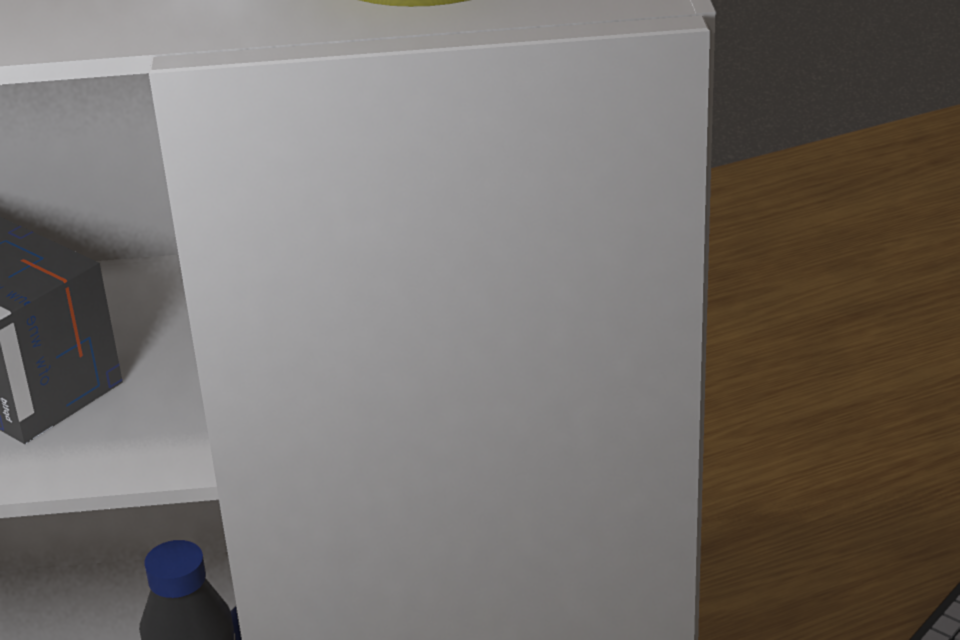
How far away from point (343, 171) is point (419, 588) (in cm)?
23.3

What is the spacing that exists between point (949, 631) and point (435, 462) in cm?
66.9

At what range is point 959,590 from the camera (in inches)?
55.34

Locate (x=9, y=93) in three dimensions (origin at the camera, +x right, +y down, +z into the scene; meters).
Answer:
(-0.251, -0.121, 0.966)

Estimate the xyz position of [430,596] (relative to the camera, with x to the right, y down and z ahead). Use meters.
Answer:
(-0.024, 0.135, 0.882)

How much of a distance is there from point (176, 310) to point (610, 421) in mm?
275

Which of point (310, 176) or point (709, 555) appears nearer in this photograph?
point (310, 176)

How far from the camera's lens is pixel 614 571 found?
0.88 meters

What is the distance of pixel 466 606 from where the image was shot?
2.911 ft

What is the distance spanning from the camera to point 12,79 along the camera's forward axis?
730 millimetres

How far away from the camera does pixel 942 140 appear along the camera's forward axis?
2029 mm

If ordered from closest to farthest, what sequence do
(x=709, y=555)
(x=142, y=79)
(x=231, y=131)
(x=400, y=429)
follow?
(x=231, y=131)
(x=400, y=429)
(x=142, y=79)
(x=709, y=555)

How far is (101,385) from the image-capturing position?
915 mm

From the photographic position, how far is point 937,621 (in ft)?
4.51

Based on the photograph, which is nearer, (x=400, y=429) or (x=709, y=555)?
(x=400, y=429)

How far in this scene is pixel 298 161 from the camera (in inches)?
29.29

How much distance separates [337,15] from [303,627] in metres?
0.31

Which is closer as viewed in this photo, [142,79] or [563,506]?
[563,506]

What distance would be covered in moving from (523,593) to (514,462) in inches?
3.22

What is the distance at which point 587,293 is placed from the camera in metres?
0.79

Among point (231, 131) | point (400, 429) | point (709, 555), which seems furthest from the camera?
point (709, 555)

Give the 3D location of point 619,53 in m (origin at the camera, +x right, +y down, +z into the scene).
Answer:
(0.056, -0.107, 0.728)

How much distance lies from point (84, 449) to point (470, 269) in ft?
0.76
